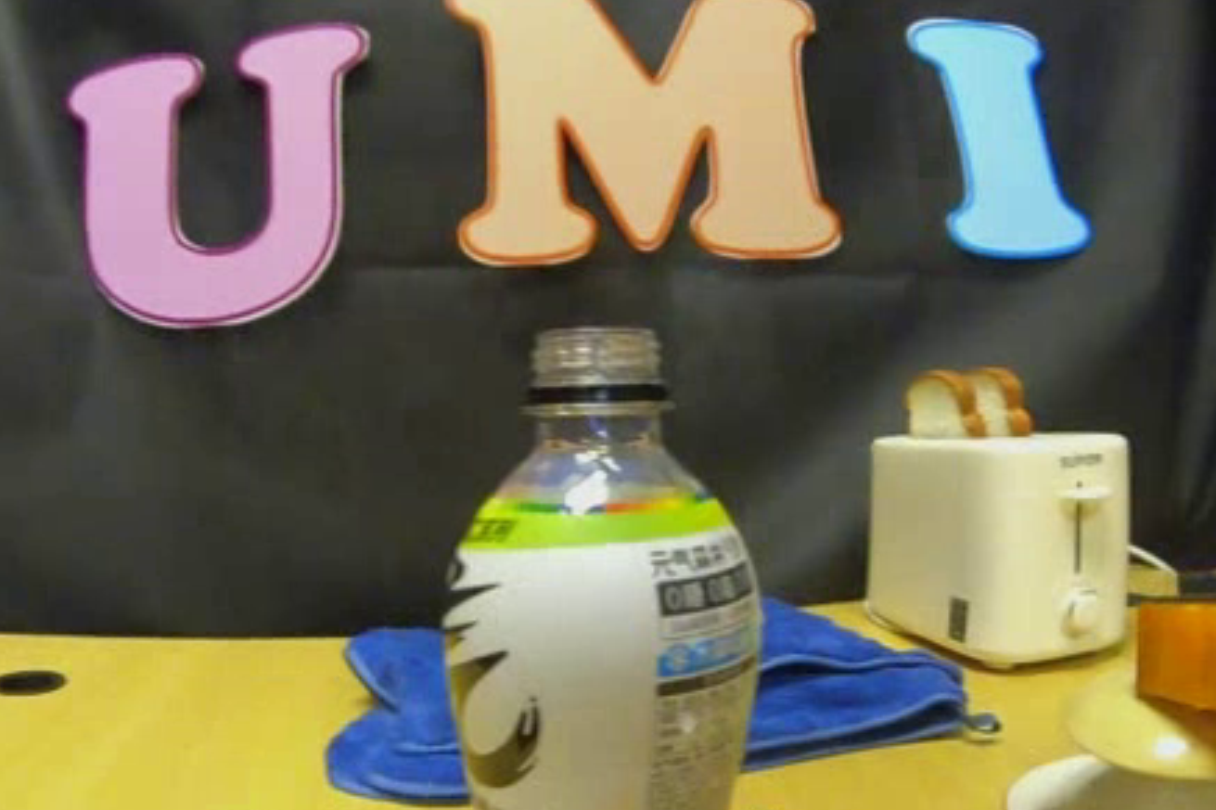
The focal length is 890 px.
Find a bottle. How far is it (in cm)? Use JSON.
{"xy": [596, 588], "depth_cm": 15.3}
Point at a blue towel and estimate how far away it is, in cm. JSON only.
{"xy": [844, 691], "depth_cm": 43.4}
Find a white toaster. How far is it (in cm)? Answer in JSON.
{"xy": [994, 519], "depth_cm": 49.1}
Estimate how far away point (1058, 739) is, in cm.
37.2
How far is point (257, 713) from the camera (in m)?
0.509
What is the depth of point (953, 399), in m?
0.567
